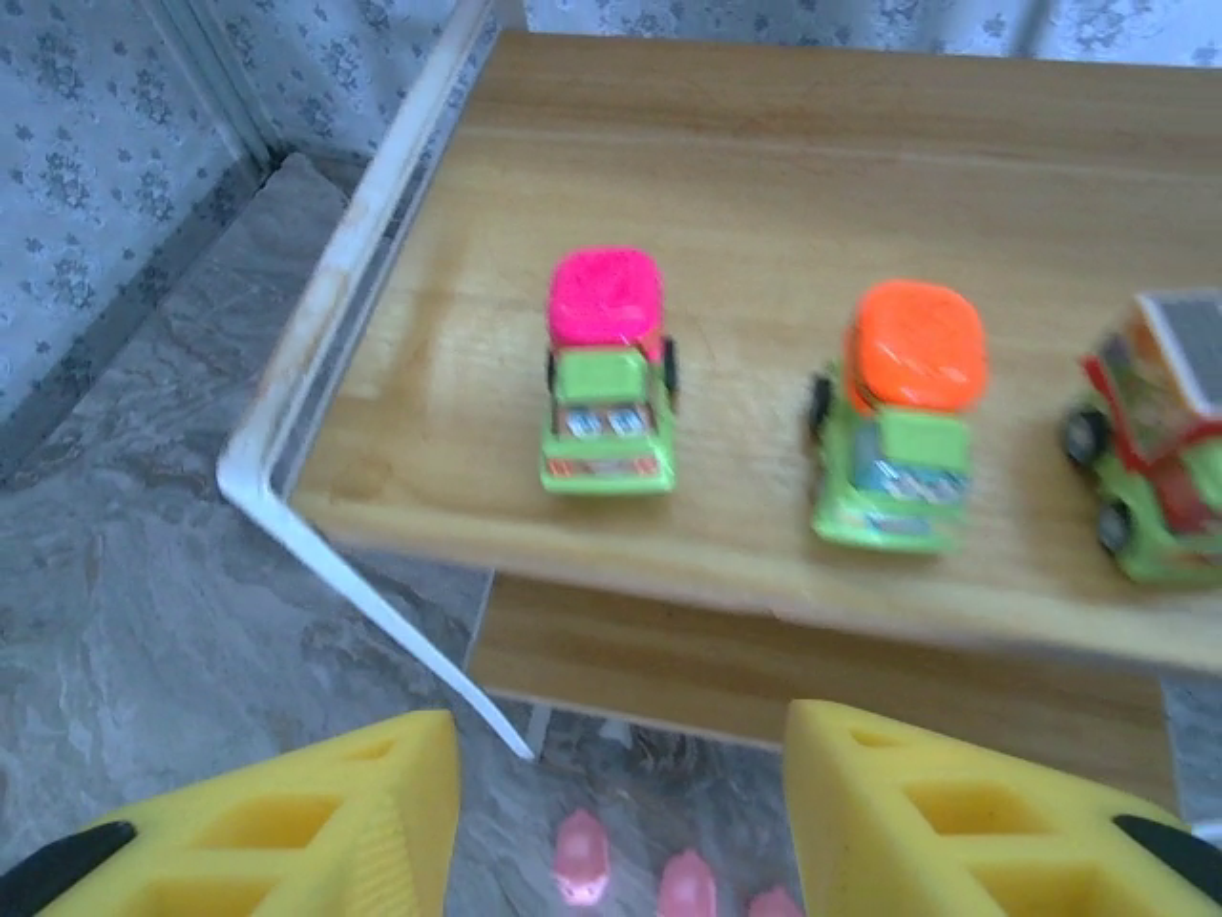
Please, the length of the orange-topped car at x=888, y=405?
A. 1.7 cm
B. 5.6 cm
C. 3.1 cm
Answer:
B. 5.6 cm
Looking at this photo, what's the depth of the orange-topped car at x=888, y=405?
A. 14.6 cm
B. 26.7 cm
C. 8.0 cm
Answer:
A. 14.6 cm
